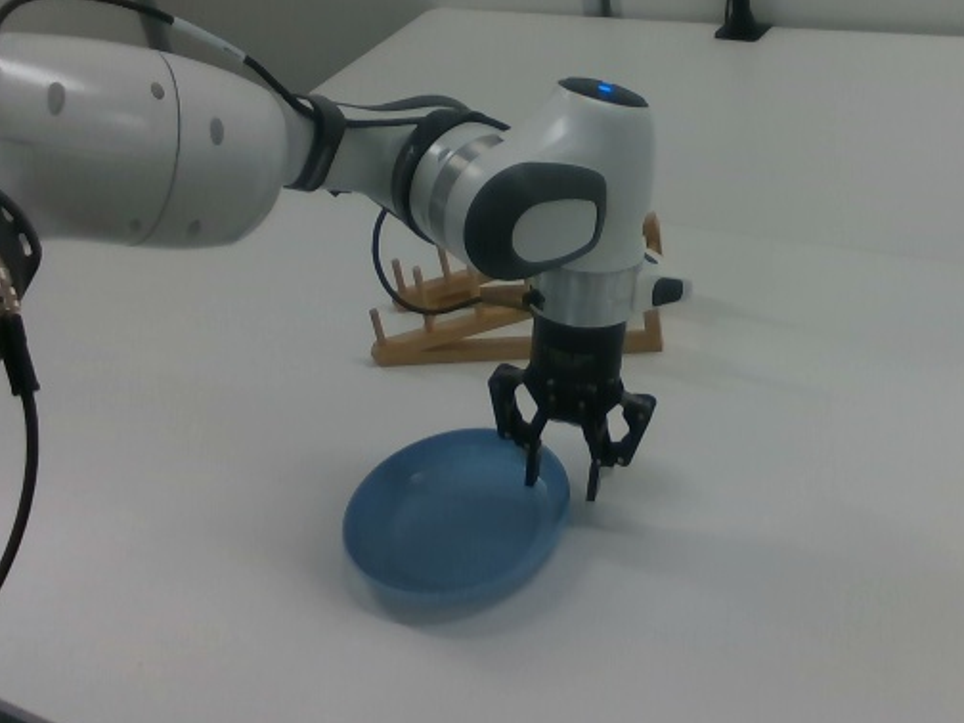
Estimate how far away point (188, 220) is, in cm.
62.8
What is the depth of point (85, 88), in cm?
58.1
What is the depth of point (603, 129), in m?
0.812
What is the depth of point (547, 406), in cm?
94.2
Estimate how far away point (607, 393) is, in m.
0.933
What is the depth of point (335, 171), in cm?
81.4
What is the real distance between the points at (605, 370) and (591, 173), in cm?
17.7
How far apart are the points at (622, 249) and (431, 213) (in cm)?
14.9
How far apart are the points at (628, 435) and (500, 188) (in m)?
0.271
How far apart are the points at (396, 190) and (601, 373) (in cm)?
21.6
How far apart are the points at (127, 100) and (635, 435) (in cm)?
49.6
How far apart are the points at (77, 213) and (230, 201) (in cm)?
7.9
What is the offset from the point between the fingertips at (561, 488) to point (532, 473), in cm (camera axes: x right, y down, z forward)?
-2.4, -1.5, -0.8
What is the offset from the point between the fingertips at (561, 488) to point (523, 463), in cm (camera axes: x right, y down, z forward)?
-3.2, -2.3, -0.8
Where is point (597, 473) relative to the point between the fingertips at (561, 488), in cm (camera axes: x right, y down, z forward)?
3.1, -1.7, -2.5
